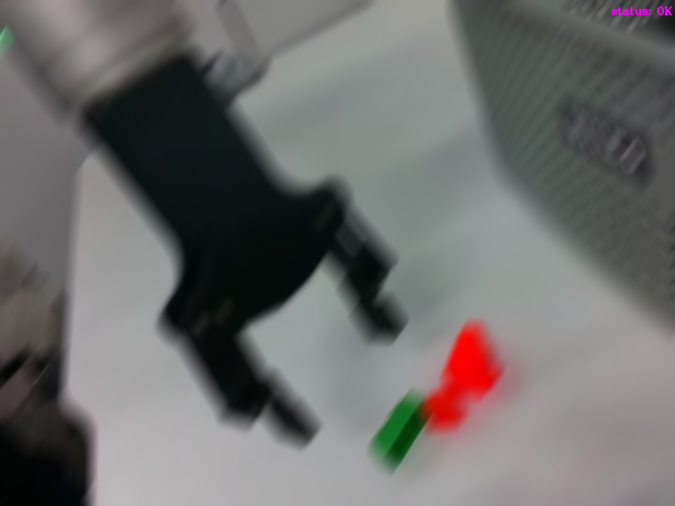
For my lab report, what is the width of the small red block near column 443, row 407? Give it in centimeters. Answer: about 1.7 cm
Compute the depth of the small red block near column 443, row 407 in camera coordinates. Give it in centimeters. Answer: about 30.1 cm
